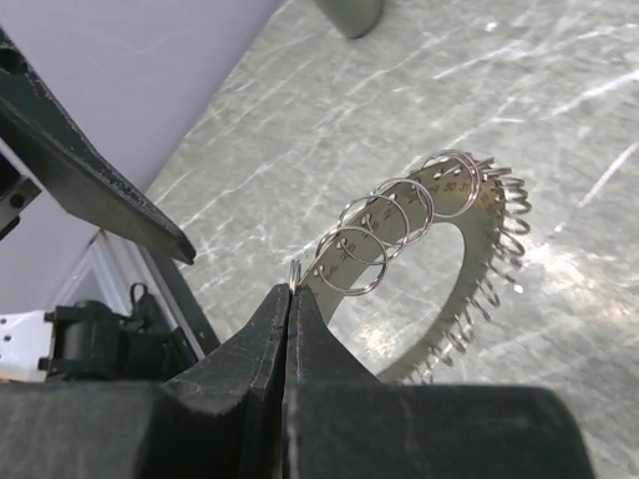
The camera is separated from pixel [219, 37] by 70 centimetres.
In this image, the depth of pixel [16, 82] is roughly 15 centimetres.
Seen from the camera, pixel [378, 357] lies at a depth of 43 centimetres.
Pixel [335, 219] lies at roughly 51 centimetres from the camera.
